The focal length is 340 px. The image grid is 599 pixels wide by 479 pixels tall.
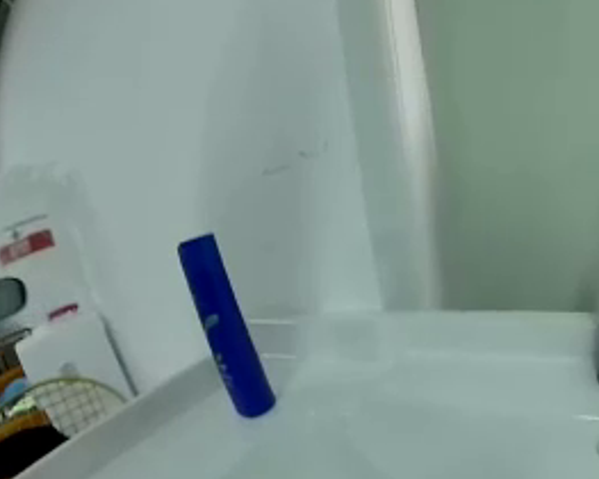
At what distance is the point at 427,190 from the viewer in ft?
1.48

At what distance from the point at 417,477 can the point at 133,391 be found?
115.2cm

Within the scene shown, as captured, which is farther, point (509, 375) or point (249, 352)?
point (249, 352)

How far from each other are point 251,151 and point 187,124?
158 millimetres

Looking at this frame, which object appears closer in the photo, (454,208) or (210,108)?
(454,208)

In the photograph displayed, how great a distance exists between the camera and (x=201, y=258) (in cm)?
31.8

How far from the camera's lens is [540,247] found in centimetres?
37.4

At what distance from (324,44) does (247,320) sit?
14.57 inches

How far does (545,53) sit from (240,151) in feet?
1.31

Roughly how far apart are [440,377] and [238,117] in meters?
0.41

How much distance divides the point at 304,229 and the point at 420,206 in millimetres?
150

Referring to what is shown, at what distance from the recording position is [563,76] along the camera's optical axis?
338 mm

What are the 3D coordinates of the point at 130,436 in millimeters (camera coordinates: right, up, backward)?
(-200, -196, -347)

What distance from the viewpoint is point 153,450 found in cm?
32.4

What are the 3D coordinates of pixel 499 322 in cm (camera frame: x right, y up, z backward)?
(18.5, -7.1, -28.0)

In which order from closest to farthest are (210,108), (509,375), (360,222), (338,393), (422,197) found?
(509,375), (338,393), (360,222), (422,197), (210,108)

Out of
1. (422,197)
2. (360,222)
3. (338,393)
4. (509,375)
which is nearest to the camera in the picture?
(509,375)

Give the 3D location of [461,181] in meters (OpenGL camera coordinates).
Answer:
(0.207, 0.088, -0.441)

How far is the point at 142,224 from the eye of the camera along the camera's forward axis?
75.1 centimetres

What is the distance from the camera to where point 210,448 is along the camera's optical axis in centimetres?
30.0

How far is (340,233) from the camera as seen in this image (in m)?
0.41

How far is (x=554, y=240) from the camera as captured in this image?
0.36m

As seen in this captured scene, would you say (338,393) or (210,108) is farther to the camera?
(210,108)
